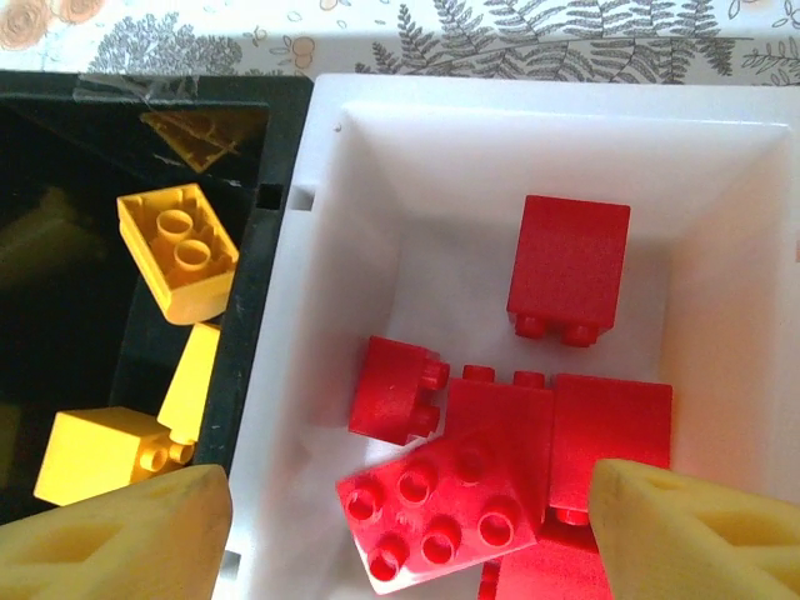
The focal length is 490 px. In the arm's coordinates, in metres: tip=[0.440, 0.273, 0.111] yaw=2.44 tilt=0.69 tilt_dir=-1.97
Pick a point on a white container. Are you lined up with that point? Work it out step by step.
White container: pixel (418, 169)
Going straight down, the gripper lands at: (448, 460)
Gap right in the image: about -0.005 m
Gap up in the image: about 0.086 m
Image right, in the arm's axes = (cos(yaw), sin(yaw)) = (cos(2.44), sin(2.44)) = (-0.764, 0.645)
Image up, in the arm's axes = (-sin(yaw), cos(yaw)) = (-0.645, -0.764)
Move = gap right * image right + gap up * image up = -0.005 * (-0.764, 0.645) + 0.086 * (-0.645, -0.764) = (-0.052, -0.069) m
Goal = tip + move = (0.440, 0.273) + (-0.052, -0.069) = (0.388, 0.204) m
Distance to move = sqrt((-0.052)^2 + (-0.069)^2) = 0.086 m
Lined up (within 0.02 m)? 0.086 >= 0.02, so no
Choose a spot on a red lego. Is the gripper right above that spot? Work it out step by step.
Red lego: pixel (570, 249)
Going straight down, the gripper lands at: (448, 460)
Gap right in the image: about 0.039 m
Gap up in the image: about 0.061 m
Image right, in the arm's axes = (cos(yaw), sin(yaw)) = (cos(2.44), sin(2.44)) = (-0.764, 0.645)
Image up, in the arm's axes = (-sin(yaw), cos(yaw)) = (-0.645, -0.764)
Move = gap right * image right + gap up * image up = 0.039 * (-0.764, 0.645) + 0.061 * (-0.645, -0.764) = (-0.069, -0.021) m
Goal = tip + move = (0.440, 0.273) + (-0.069, -0.021) = (0.371, 0.252) m
Distance to move = sqrt((-0.069)^2 + (-0.021)^2) = 0.072 m
Lined up (within 0.02 m)? 0.072 >= 0.02, so no
